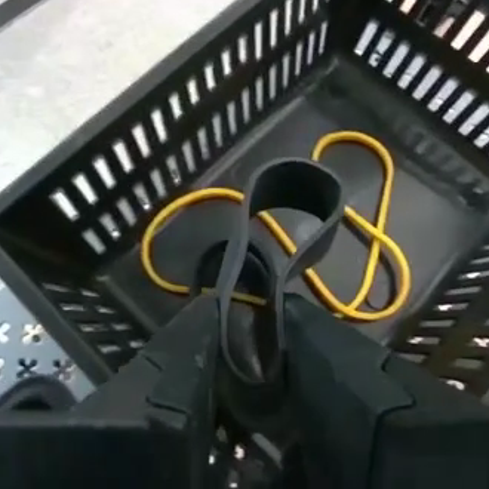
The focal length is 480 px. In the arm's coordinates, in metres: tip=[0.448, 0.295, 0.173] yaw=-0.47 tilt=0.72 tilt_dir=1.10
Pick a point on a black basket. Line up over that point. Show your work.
Black basket: pixel (365, 43)
Where the gripper would land: (238, 341)
Error right in the image ≈ 0.050 m
Error up in the image ≈ 0.106 m
Image right, in the arm's axes = (cos(yaw), sin(yaw)) = (cos(-0.47), sin(-0.47)) = (0.892, -0.453)
Image up, in the arm's axes = (-sin(yaw), cos(yaw)) = (0.453, 0.892)
Move = error right × image right + error up × image up = 0.050 × (0.892, -0.453) + 0.106 × (0.453, 0.892) = (0.093, 0.072) m
New position = tip + move = (0.448, 0.295) + (0.093, 0.072) = (0.541, 0.367) m
Length of the move = √(0.093² + 0.072²) = 0.118 m
Already lined up (within 0.02 m)? 0.118 ≥ 0.02, so no
